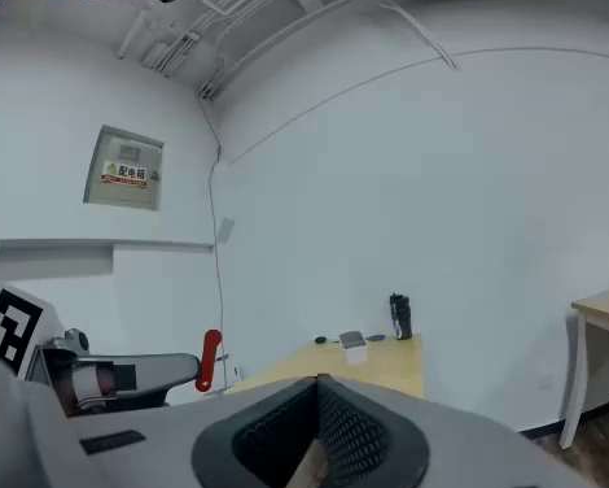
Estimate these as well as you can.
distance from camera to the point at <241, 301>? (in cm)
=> Around 129.9cm.
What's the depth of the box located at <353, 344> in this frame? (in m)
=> Looks like 0.624m.
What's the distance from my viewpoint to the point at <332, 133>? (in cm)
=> It's about 106.3cm away.
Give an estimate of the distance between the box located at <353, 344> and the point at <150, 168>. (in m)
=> Around 1.574m, point to point.
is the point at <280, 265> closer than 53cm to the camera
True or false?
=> false
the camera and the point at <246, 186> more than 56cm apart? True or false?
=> true
